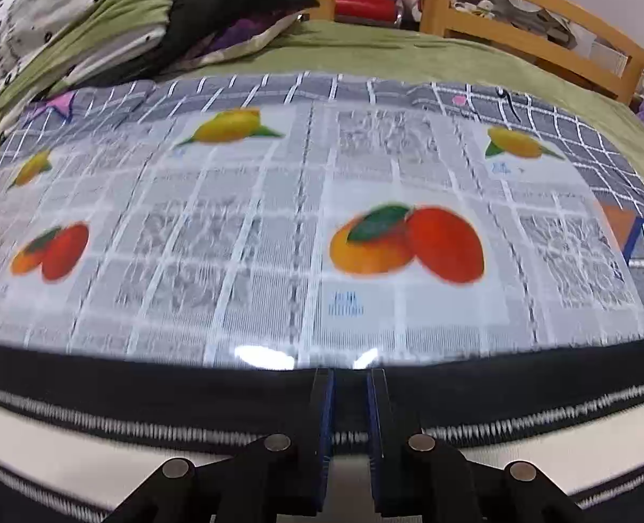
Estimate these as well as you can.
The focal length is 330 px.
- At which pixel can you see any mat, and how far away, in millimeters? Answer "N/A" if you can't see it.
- 292,210, 187 mm
